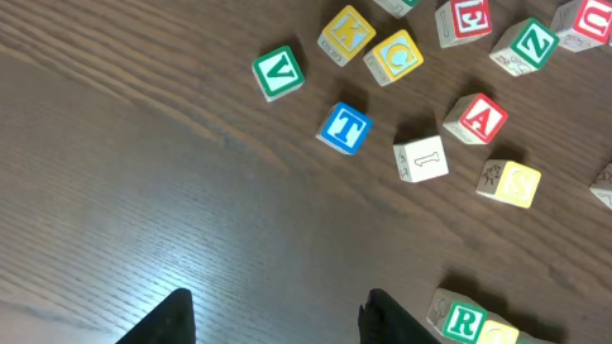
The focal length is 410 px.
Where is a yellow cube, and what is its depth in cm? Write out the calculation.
Position in the image: (349, 32)
Endpoints: (330, 21), (359, 50)
Size in the image = √((359 − 330)² + (50 − 21)²) = 41 px
Real size ≈ 3.0 cm
Depth = focal length × real size / size in the image = 410 × 3.0 / 41 = 30.0 cm
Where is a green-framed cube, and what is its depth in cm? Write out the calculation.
Position in the image: (276, 67)
Endpoints: (267, 53), (287, 93)
Size in the image = √((287 − 267)² + (93 − 53)²) = 45 px
Real size ≈ 3.2 cm
Depth = focal length × real size / size in the image = 410 × 3.2 / 45 = 29.2 cm
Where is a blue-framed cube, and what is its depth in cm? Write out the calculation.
Position in the image: (343, 133)
Endpoints: (334, 148), (356, 110)
Size in the image = √((356 − 334)² + (148 − 110)²) = 44 px
Real size ≈ 3.3 cm
Depth = focal length × real size / size in the image = 410 × 3.3 / 44 = 30.8 cm
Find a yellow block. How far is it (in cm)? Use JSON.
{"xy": [497, 338], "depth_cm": 32.1}
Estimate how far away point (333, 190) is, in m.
0.34
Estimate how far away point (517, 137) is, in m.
0.34
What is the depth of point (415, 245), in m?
0.35
